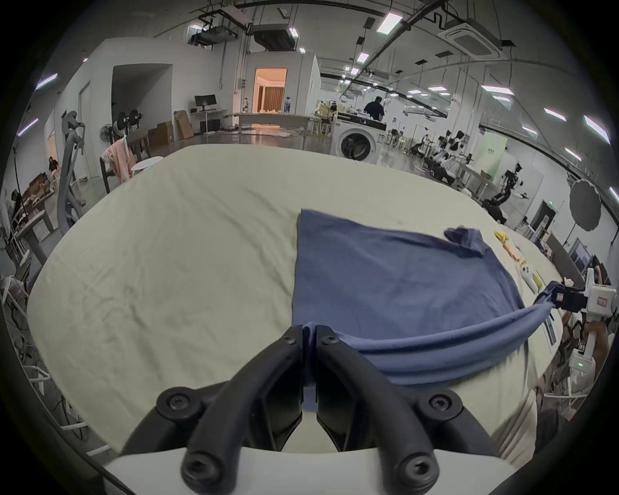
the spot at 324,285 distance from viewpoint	27 cm.
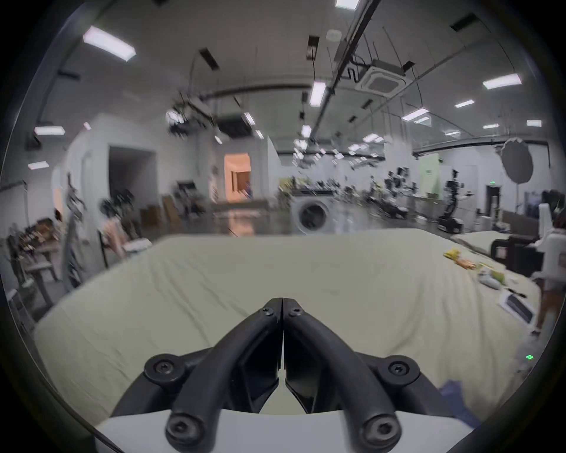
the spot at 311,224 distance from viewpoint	234 cm.
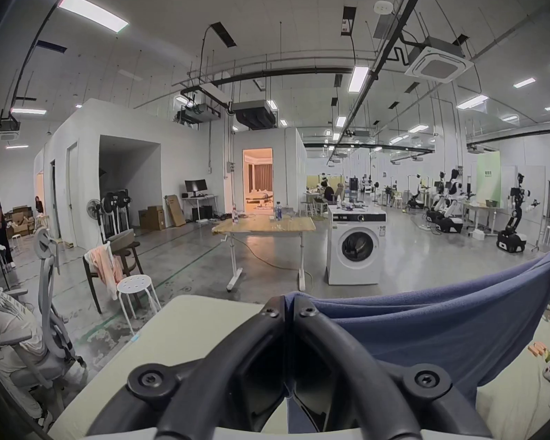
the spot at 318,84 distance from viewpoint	644 cm.
